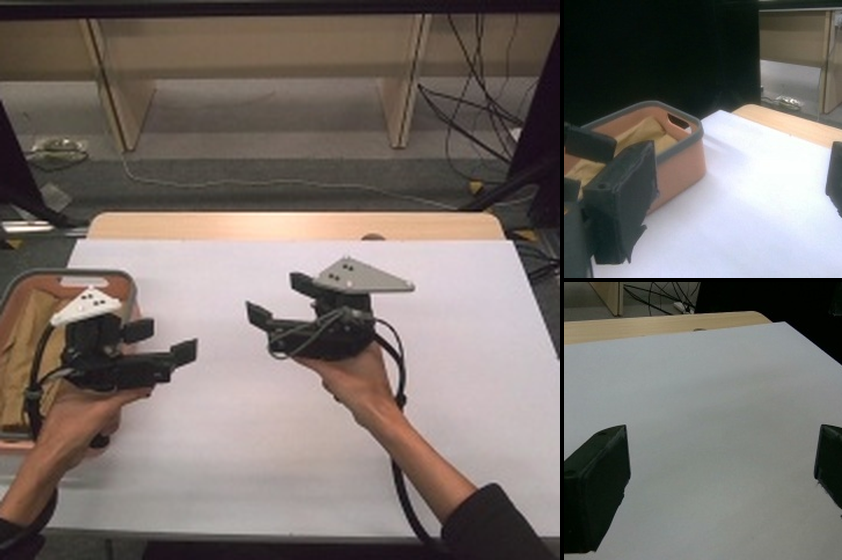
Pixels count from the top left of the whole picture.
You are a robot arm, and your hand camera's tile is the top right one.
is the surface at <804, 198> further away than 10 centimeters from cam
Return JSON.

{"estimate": true}

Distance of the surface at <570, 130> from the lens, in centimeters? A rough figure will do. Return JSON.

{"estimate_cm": 21}

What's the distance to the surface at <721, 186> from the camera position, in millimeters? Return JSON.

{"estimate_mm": 391}

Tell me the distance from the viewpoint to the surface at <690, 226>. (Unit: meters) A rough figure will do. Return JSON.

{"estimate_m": 0.34}

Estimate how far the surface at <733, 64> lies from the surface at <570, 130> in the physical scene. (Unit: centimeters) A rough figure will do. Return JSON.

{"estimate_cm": 134}

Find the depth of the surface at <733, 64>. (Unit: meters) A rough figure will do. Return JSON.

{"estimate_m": 1.45}

